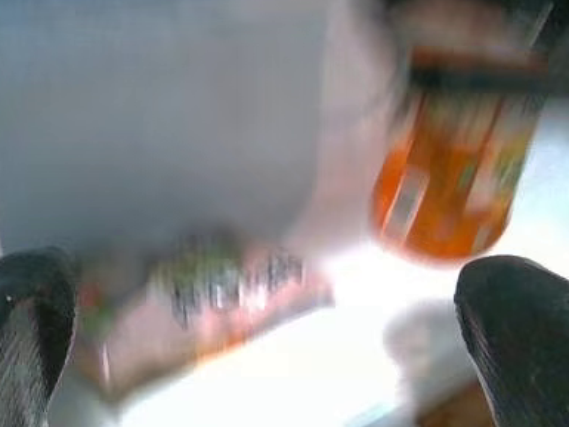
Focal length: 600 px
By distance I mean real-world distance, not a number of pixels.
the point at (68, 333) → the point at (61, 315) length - 0.6 cm.
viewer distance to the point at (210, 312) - 33.4 cm.
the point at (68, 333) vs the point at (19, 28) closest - The point at (68, 333).
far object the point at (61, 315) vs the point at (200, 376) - The point at (200, 376).
